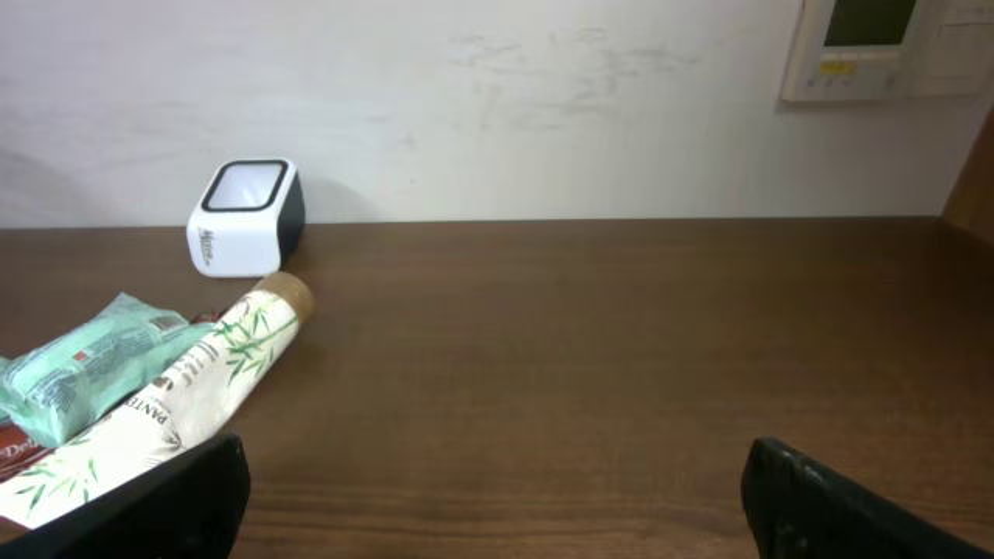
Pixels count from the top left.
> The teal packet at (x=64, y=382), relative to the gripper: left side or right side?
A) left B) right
A) left
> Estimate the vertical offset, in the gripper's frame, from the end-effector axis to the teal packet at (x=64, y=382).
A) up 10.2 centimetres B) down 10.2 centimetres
B) down 10.2 centimetres
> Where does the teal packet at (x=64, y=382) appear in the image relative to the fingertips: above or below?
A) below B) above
B) above
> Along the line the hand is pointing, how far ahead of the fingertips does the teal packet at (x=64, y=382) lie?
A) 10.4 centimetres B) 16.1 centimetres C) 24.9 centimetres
B) 16.1 centimetres
